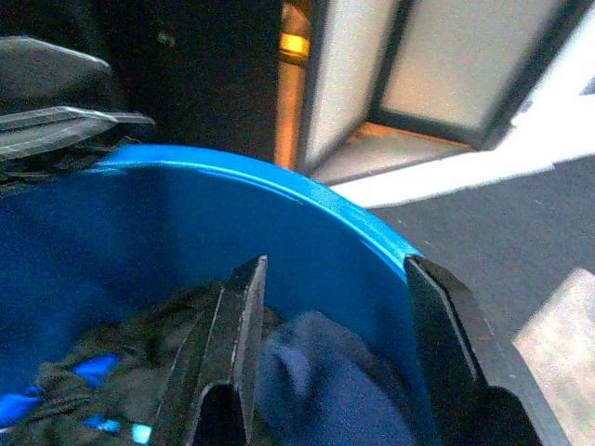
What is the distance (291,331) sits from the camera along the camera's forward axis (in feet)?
0.769

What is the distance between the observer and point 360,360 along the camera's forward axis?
0.681 ft

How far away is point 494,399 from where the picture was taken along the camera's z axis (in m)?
0.065

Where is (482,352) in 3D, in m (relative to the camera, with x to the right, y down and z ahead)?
(0.035, 0.025, 0.072)

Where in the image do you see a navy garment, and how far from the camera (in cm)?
[321,386], 20.0 cm

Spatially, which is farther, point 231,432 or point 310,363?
point 310,363

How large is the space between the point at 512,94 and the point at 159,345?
101.3cm

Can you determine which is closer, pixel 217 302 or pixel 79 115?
pixel 217 302

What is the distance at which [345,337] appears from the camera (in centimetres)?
22.0

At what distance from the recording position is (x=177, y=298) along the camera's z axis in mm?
274

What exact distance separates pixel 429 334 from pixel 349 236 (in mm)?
101

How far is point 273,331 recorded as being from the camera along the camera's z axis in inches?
9.91

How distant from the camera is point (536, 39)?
0.935m

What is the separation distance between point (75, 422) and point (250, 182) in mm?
191

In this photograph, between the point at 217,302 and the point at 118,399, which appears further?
the point at 118,399

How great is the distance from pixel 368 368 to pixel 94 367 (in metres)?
0.192

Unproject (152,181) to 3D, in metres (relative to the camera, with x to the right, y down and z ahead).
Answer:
(-0.077, -0.020, 0.200)

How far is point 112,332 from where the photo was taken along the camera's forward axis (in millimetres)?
274
